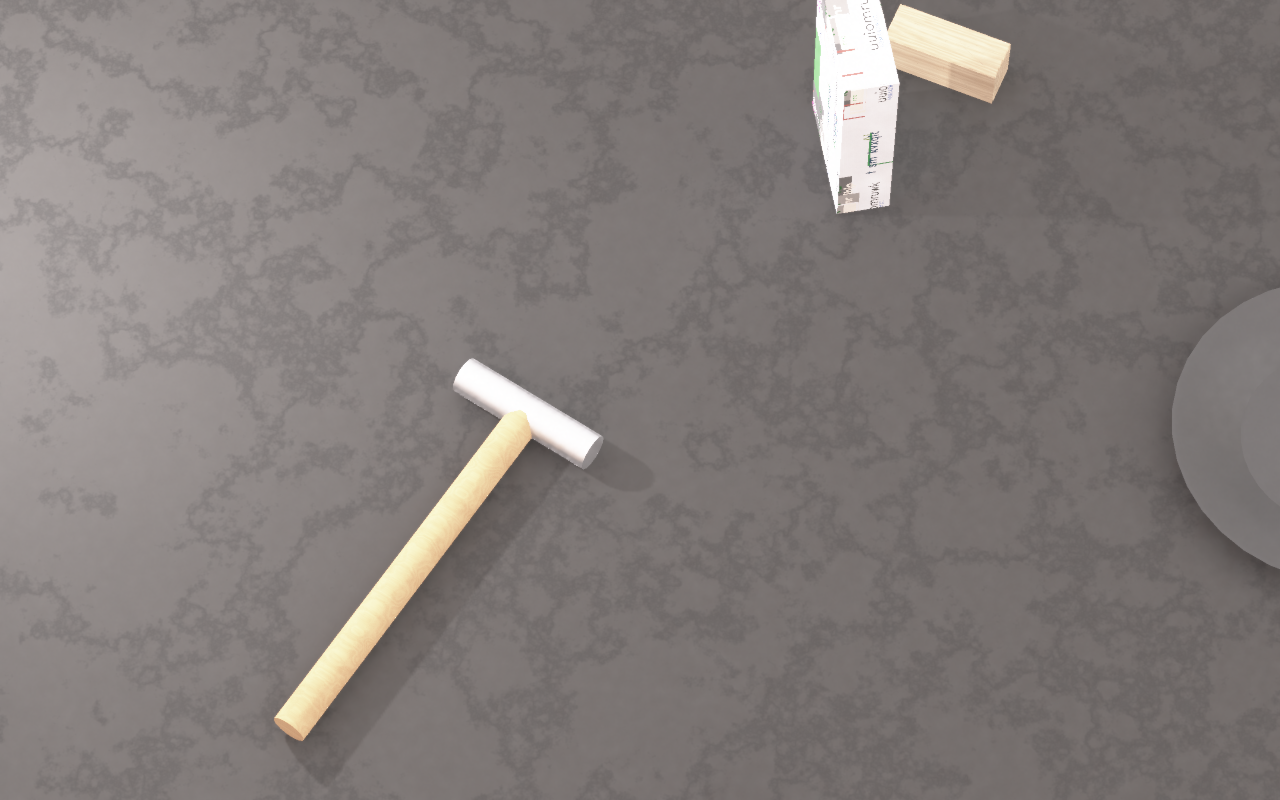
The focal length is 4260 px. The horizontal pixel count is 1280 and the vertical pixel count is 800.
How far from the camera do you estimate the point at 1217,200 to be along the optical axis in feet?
10.07

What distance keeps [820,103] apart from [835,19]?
13.2 centimetres

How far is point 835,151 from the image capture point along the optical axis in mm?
3016

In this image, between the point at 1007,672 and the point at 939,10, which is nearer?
the point at 1007,672

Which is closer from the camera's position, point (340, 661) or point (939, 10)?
point (340, 661)

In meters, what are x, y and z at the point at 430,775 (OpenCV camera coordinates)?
(-0.142, 0.254, 2.883)

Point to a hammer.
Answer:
[440, 529]

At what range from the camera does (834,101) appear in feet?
9.76

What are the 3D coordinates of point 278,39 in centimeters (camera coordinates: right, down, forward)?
(-26.7, -26.6, 313.9)

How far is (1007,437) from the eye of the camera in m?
2.99

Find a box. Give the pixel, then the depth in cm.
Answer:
(855, 101), 292.6 cm

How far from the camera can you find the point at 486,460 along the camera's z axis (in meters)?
2.96

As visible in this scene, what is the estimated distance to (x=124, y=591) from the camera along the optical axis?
294.5cm

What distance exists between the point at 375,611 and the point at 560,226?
1.103ft

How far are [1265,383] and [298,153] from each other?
716 millimetres

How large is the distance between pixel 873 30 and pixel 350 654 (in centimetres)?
55.9

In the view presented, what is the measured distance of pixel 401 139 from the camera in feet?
10.17

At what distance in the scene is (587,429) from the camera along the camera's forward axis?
2971 millimetres
